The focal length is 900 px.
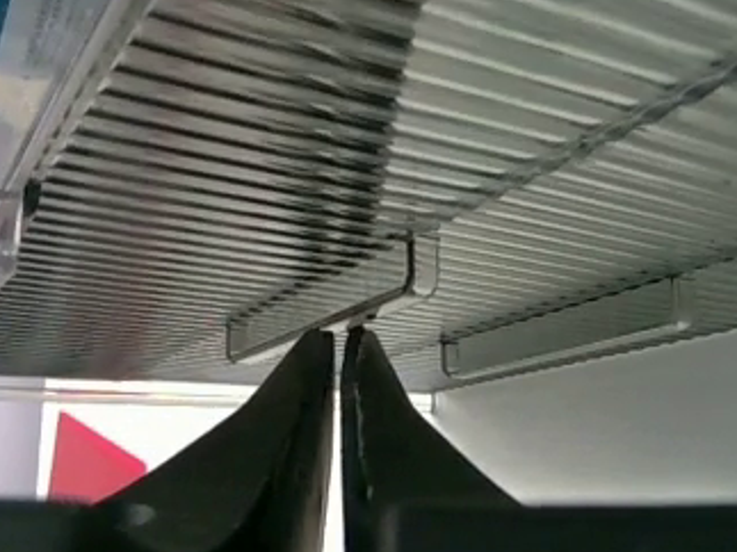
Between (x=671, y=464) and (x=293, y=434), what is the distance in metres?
0.143

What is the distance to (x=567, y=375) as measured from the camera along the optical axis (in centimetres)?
24.9

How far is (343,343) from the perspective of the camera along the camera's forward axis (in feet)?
0.457

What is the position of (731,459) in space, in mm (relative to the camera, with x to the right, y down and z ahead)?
(81, 41, 200)

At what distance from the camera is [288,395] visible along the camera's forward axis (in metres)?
0.114

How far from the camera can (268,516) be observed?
7.4 centimetres

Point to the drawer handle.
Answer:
(331, 309)

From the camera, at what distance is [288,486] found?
0.085m

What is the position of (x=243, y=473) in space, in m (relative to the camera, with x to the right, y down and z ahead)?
(-0.012, 0.019, 0.088)

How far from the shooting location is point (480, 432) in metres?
0.281

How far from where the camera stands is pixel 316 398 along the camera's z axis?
0.370 ft

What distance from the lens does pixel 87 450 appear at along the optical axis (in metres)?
0.745
